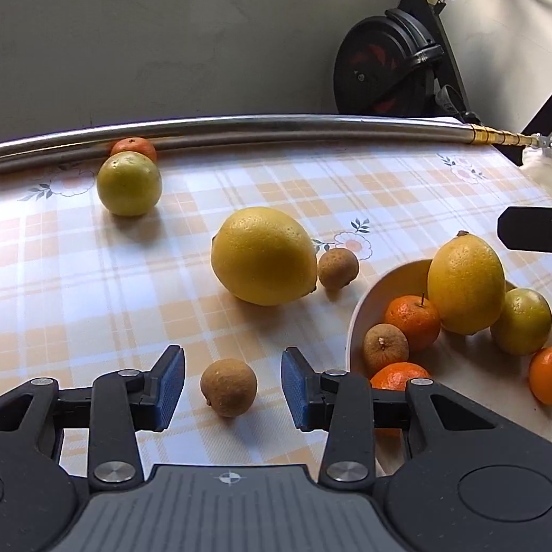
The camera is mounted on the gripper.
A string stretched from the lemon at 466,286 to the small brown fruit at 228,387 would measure 15.1 cm.
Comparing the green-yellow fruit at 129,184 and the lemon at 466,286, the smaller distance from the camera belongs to the lemon.
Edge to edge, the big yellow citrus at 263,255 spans 5.9 cm.
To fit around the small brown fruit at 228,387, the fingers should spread 2.7 cm.
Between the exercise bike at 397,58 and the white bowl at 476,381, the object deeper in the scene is the exercise bike.
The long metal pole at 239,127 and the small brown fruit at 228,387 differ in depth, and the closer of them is the small brown fruit.
